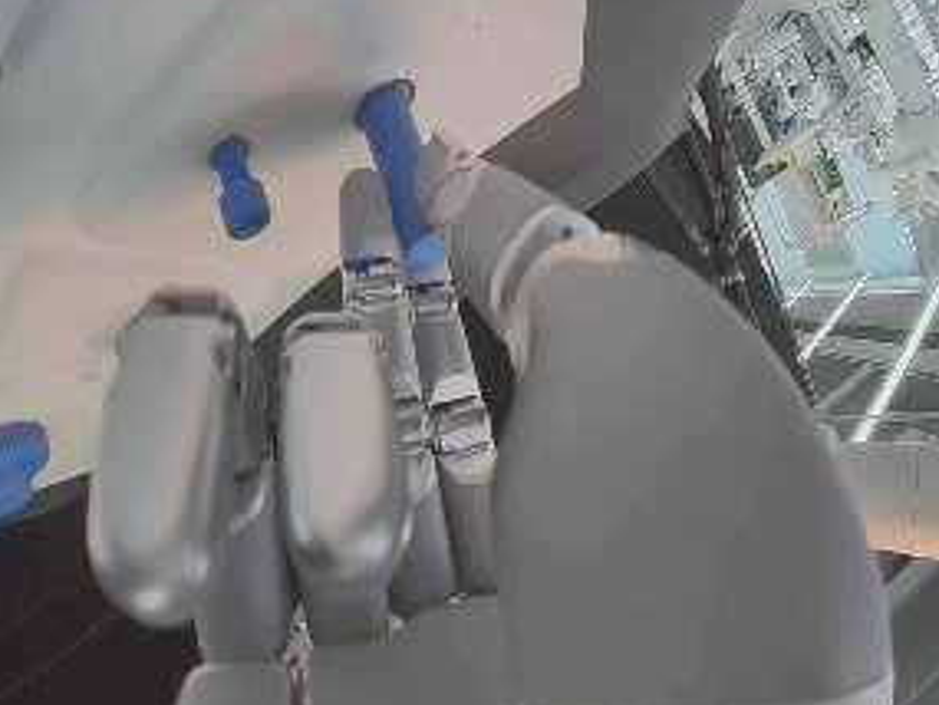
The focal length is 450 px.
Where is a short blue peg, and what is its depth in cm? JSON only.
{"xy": [242, 182], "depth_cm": 10.1}
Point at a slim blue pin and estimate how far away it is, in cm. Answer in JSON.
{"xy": [393, 169], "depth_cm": 12.8}
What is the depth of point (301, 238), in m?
0.18
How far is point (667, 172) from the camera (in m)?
0.68
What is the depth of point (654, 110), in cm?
38.1
